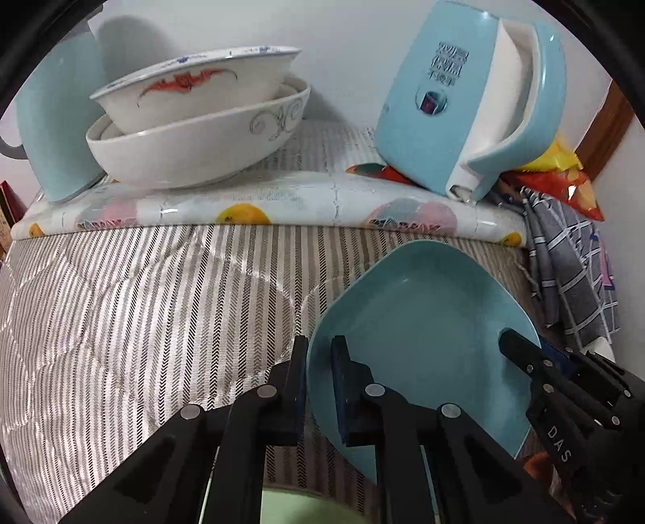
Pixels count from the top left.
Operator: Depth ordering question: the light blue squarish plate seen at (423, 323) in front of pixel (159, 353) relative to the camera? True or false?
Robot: false
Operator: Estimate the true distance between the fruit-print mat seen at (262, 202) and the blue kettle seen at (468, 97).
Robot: approximately 18.1 cm
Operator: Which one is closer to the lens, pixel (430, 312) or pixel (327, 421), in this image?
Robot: pixel (327, 421)
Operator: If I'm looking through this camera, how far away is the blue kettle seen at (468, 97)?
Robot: approximately 12.6 cm
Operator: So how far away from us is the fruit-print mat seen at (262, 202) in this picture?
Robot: approximately 15.4 cm
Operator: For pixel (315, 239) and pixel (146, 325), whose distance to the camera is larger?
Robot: pixel (315, 239)
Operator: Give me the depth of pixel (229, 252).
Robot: approximately 15.9 cm
